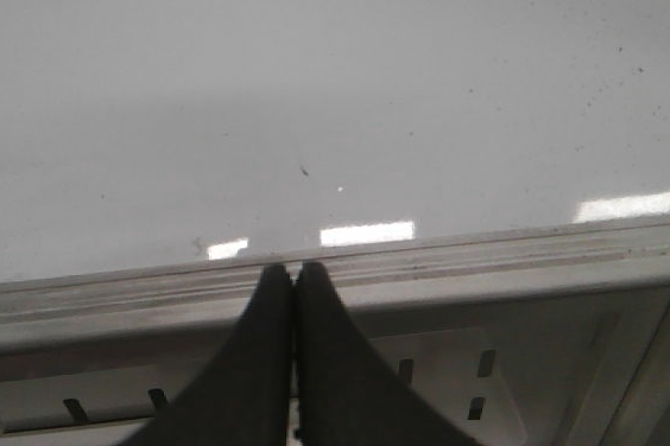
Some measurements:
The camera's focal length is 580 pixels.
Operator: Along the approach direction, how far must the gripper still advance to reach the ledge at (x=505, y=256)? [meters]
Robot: The gripper's remaining advance to be level with the ledge at (x=505, y=256) is 0.053 m.
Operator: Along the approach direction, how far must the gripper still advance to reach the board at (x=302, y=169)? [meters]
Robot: The gripper's remaining advance to be level with the board at (x=302, y=169) is 0.079 m.
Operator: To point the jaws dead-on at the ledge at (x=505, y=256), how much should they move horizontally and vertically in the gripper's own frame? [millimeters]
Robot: The sideways and vertical offset from the gripper's axis to the ledge at (x=505, y=256) is 63 mm to the right and 21 mm down.
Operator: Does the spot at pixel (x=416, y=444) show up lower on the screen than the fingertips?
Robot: Yes.
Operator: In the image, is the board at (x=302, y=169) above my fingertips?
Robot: Yes.
